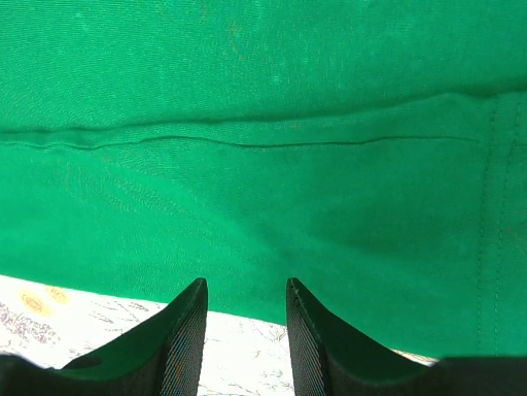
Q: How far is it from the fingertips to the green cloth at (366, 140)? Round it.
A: 7 cm
